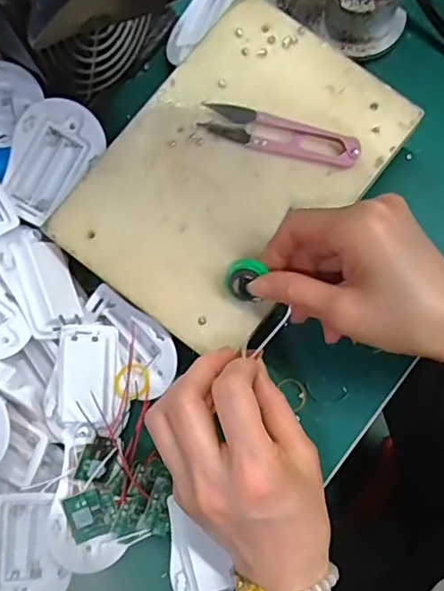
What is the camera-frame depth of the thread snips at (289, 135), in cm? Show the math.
Edges: (204, 106), (361, 152)
Actual size parallel to the image plane ≈ 10.4 cm
Size in the image = √((361 − 204)² + (152 − 106)²) = 164 px
Focal length ≈ 540 px
Distance from the camera = focal length × actual size ÷ size in the image = 540 × 10.4 ÷ 164 = 34.2 cm
